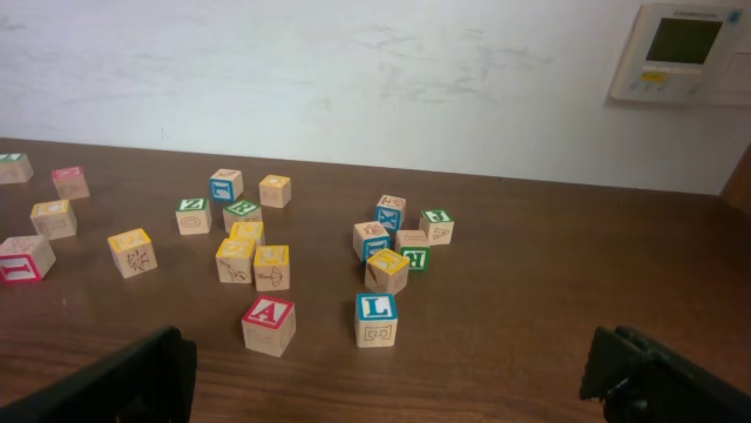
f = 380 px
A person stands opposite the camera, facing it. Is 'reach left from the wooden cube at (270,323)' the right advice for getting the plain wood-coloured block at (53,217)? no
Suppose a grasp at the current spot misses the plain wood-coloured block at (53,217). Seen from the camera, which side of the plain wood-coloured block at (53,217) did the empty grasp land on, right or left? right
